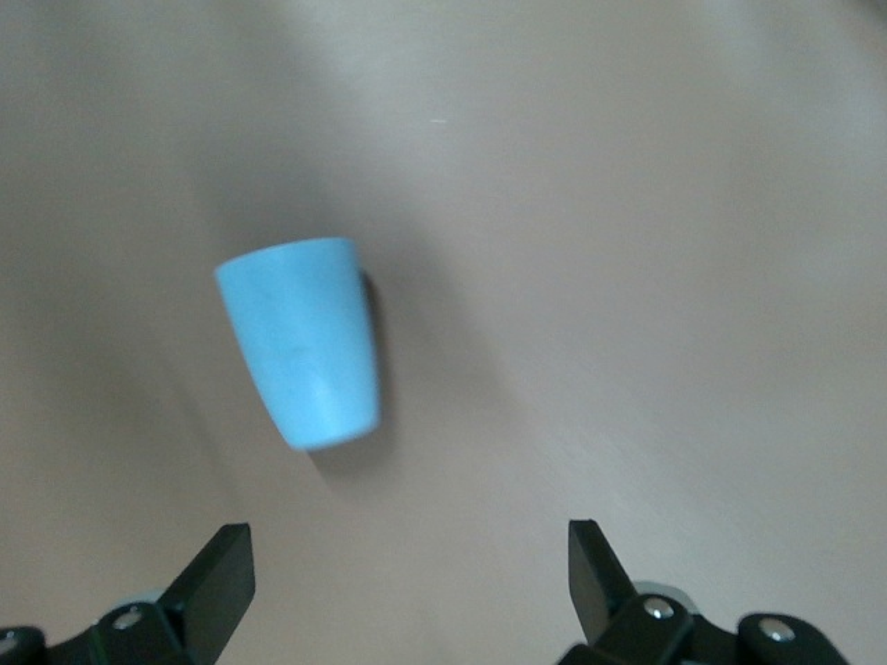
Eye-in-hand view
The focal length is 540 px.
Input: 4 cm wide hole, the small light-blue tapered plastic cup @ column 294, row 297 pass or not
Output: No
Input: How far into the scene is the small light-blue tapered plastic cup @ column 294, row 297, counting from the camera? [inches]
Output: About 10.4 in
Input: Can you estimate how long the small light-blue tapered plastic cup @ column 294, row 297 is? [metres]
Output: About 0.104 m
